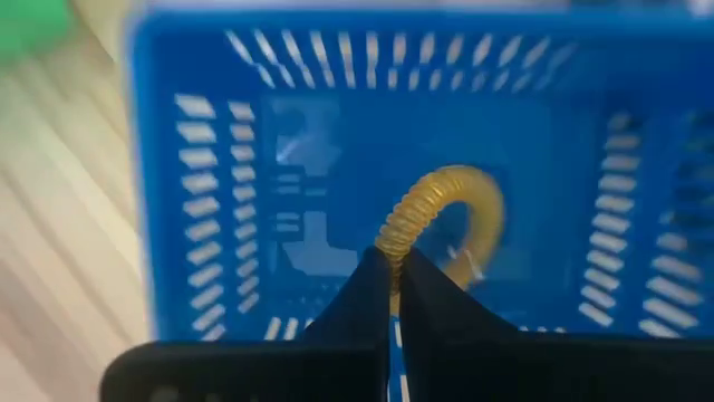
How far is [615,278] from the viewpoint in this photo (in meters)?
0.124

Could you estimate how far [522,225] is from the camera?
0.451 ft

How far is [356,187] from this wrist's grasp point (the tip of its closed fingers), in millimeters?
40

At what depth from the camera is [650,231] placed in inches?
4.37

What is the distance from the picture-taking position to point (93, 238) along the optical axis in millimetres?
150

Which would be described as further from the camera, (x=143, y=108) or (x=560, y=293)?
(x=560, y=293)

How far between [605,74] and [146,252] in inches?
5.40

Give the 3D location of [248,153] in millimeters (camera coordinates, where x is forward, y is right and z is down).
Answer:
(129, -38, -18)

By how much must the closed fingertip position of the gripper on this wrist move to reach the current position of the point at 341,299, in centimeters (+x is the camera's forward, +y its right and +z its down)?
(-3.8, -1.3, 0.1)

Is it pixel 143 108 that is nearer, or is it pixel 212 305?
pixel 143 108

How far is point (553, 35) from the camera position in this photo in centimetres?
8.3

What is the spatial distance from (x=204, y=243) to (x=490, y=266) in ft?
0.343

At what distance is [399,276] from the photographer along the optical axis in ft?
0.296

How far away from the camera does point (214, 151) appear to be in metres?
0.110

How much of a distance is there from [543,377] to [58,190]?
18.0cm

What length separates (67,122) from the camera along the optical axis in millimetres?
141

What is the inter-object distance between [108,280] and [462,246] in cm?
14.8

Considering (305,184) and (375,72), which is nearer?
(375,72)

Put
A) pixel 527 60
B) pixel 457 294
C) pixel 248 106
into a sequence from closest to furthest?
pixel 457 294 < pixel 527 60 < pixel 248 106

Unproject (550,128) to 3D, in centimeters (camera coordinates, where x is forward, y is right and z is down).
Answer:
(13.0, 7.1, -2.7)

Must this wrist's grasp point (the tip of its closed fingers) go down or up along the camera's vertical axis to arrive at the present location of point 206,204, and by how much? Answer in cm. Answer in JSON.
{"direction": "up", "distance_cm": 1.8}

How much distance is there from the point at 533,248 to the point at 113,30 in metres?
0.180

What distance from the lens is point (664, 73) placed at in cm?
9.8

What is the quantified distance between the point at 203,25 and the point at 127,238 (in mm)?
107

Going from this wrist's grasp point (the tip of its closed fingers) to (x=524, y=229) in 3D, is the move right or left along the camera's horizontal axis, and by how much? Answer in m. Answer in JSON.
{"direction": "right", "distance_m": 0.055}

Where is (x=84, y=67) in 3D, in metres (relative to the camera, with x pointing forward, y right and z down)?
(0.137, -0.103, -0.052)

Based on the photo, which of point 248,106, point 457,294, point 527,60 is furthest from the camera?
point 248,106
